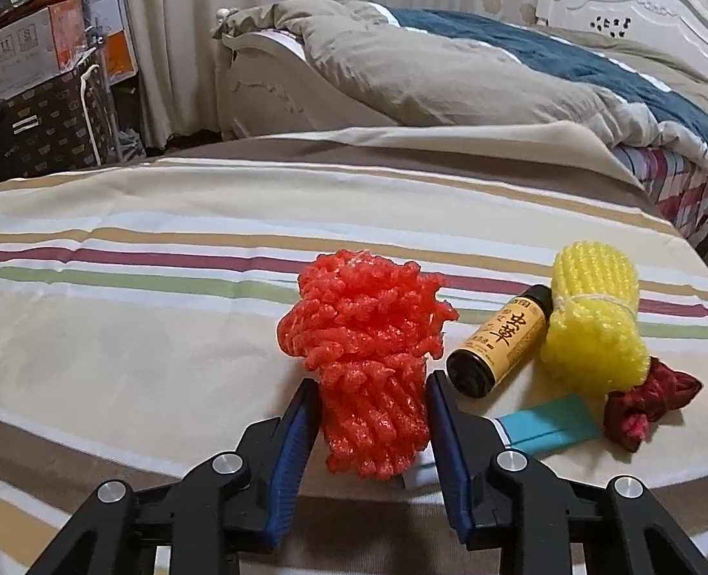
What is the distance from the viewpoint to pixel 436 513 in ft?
0.403

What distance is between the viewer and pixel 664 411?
0.137 metres

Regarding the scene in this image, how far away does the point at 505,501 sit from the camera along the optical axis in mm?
66

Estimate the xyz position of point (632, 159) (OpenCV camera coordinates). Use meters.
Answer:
(0.428, -0.200, 0.479)

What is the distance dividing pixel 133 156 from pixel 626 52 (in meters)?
2.353

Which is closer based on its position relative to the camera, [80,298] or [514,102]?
[80,298]

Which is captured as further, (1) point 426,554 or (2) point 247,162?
(2) point 247,162

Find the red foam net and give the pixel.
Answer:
[366,346]

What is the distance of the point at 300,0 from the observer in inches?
32.80

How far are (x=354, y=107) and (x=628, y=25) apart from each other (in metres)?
2.111

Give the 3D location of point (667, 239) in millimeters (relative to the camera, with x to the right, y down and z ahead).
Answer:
(275, -43, 267)

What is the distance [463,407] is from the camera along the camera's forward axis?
0.510ft

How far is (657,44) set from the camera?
1.325 m

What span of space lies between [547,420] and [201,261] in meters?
0.192

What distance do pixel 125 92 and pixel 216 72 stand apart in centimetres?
39.8

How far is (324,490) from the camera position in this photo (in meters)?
0.129

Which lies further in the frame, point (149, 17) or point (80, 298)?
point (149, 17)

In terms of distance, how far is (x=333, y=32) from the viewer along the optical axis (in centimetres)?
60.9
